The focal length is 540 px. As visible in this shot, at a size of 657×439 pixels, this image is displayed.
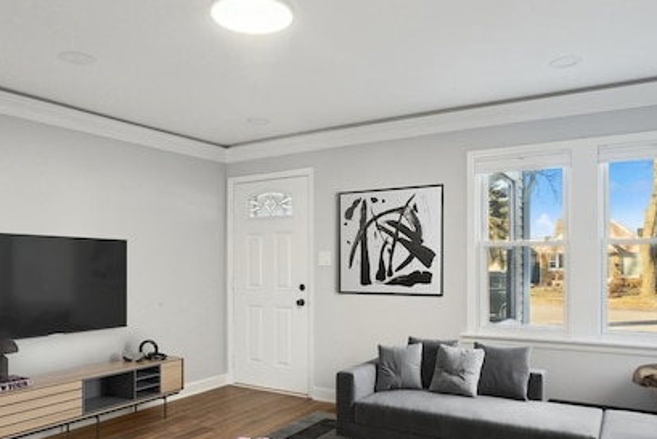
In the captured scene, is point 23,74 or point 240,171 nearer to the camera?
point 23,74

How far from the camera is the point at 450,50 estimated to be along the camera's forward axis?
340cm

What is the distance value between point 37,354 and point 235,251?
7.72 ft

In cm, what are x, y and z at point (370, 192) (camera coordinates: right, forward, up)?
(39, 514, 25)

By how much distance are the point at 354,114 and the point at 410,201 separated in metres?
0.91

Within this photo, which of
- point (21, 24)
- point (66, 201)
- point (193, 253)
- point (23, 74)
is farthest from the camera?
point (193, 253)

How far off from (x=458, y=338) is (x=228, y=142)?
3.07 metres

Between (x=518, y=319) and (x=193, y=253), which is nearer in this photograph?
(x=518, y=319)

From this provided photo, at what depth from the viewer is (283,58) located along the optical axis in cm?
347

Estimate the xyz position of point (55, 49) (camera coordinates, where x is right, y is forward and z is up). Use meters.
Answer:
(-1.61, 3.24, 1.00)

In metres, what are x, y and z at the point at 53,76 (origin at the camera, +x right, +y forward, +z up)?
(-1.86, 3.70, 0.96)

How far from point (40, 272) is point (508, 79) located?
371 centimetres

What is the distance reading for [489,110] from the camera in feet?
14.9

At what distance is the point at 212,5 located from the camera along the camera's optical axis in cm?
274

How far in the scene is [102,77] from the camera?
12.3ft

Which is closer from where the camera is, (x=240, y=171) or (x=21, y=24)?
(x=21, y=24)

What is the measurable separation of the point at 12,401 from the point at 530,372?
3549mm

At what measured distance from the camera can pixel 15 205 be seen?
403 centimetres

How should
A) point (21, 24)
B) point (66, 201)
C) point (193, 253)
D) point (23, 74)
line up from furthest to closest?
point (193, 253), point (66, 201), point (23, 74), point (21, 24)

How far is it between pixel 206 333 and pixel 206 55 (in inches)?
125

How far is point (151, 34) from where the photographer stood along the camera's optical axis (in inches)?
121

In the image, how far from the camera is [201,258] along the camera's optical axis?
222 inches

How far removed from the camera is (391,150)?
508cm
